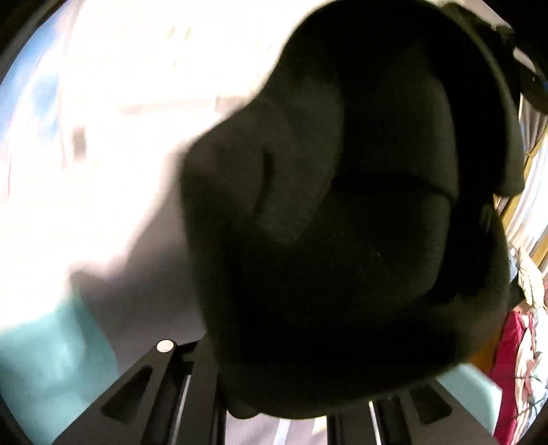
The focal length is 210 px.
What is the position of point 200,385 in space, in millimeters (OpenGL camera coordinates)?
(-25, -50, -52)

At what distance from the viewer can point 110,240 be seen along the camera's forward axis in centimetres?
15.0

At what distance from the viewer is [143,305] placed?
17.2 centimetres

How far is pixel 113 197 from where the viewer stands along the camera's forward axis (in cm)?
14.1

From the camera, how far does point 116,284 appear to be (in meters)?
0.160

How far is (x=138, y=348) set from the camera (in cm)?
15.0

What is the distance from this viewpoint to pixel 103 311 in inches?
5.84

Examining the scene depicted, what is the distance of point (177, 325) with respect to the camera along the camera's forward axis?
0.179 m

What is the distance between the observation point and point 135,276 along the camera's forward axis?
172 mm

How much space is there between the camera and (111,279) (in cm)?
15.8
